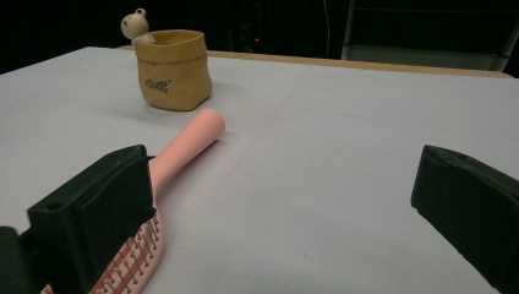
Q: Is the pot near (173,69) closer to the image's right edge than to its left edge?
A: no
Q: Suppose a fan blew on the pot near (173,69) from the side that faces away from the centre of the picture. Which way would it get pushed, left or right?
A: right
